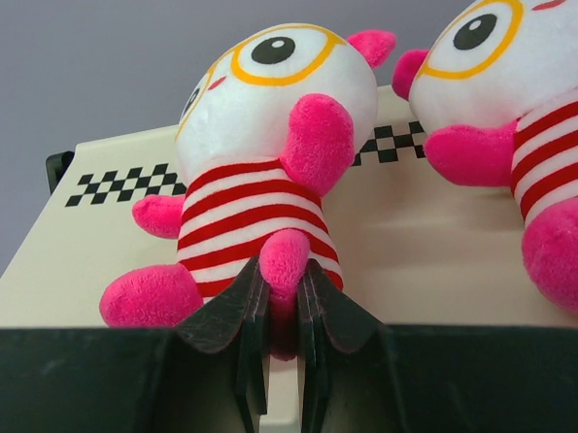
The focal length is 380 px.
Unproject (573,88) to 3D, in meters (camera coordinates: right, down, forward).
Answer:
(0.116, -0.052, 0.155)

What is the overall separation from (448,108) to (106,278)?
23.2 cm

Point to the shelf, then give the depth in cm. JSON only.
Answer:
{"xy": [85, 261], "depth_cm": 26.7}

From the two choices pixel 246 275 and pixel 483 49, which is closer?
pixel 246 275

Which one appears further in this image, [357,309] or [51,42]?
[51,42]

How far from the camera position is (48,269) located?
27.1 centimetres

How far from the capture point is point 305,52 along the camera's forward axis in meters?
0.176

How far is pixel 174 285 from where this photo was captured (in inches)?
6.27

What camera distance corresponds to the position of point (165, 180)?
0.303 meters

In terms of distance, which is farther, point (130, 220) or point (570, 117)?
point (130, 220)

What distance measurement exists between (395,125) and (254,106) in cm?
14.2

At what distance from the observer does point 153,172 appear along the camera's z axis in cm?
31.3

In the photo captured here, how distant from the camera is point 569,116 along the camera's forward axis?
15.2 cm

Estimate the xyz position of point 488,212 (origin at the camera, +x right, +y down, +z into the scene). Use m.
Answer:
(0.110, -0.002, 0.211)

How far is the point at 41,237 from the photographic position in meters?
0.295

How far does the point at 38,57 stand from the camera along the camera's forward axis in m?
0.418

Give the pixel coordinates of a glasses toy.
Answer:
(269,165)

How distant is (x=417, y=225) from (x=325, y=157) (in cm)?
9.2

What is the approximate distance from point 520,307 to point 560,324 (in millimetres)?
16
